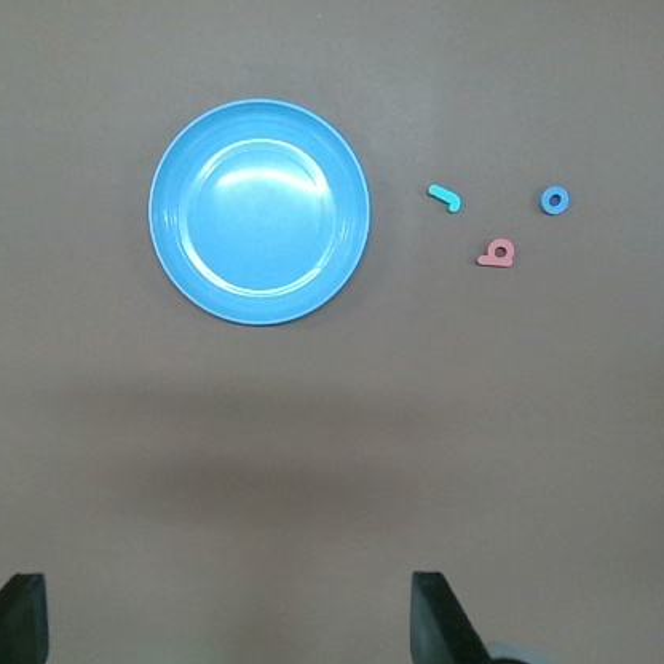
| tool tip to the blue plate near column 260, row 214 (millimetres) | 447 |
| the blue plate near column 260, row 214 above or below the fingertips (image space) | above |
